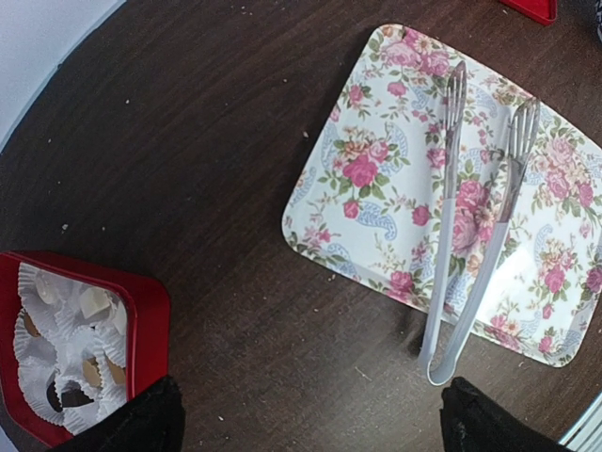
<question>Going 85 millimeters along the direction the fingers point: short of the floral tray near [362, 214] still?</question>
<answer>Yes</answer>
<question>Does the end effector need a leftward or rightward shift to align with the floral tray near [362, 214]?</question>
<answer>right</answer>
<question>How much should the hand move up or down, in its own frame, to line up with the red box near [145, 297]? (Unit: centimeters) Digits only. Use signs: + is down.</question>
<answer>4.1</answer>
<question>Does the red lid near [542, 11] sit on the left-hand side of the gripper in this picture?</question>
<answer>No</answer>
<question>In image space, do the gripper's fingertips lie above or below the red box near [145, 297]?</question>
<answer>Below</answer>
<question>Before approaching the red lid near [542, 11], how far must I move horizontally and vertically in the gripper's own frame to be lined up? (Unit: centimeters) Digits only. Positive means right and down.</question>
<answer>(26.3, -22.5)</answer>
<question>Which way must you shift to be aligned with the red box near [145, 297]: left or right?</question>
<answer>left</answer>
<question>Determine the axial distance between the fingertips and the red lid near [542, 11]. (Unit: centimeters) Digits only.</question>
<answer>25.6</answer>
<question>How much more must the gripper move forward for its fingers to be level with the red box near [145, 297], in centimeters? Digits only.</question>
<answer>10.9</answer>
